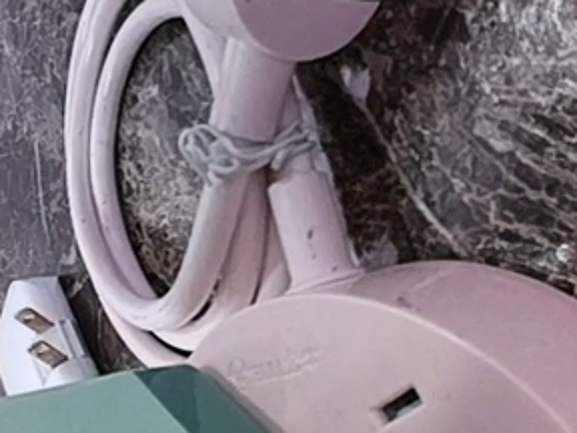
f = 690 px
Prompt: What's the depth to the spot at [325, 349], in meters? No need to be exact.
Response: 0.09 meters

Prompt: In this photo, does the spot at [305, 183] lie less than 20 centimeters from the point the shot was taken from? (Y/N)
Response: Y

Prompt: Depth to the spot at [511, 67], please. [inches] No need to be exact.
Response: 4 inches

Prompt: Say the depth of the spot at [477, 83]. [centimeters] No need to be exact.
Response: 10 centimeters

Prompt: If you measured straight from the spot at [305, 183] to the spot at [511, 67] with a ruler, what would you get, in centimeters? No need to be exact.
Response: 4 centimeters

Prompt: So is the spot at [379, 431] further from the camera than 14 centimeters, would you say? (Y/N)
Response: N

